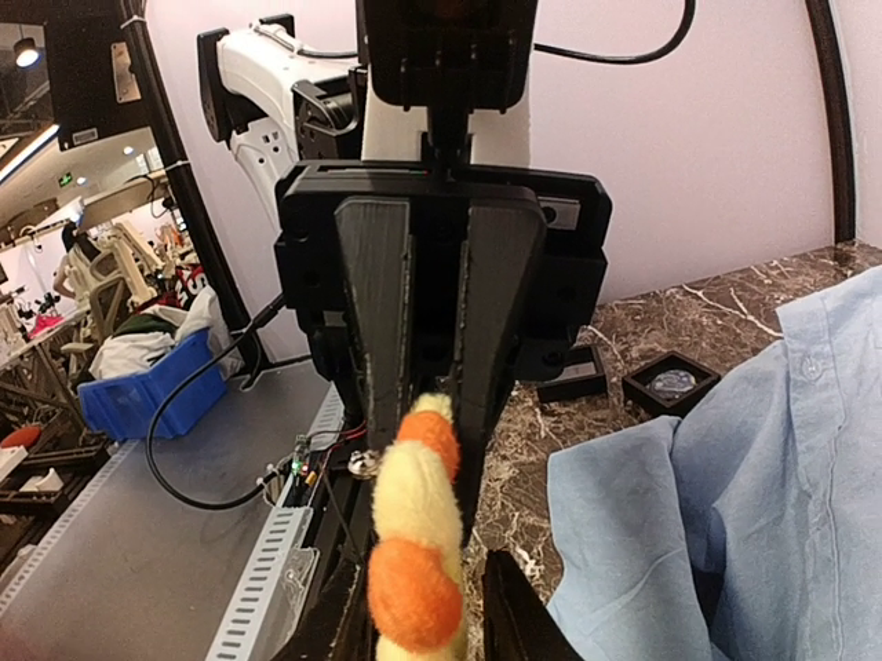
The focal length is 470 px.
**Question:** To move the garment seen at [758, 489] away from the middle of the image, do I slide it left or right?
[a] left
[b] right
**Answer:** b

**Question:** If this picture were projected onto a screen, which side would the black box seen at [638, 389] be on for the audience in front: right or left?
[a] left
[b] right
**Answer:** b

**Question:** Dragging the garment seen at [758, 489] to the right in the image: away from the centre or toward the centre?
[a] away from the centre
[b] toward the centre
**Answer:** a

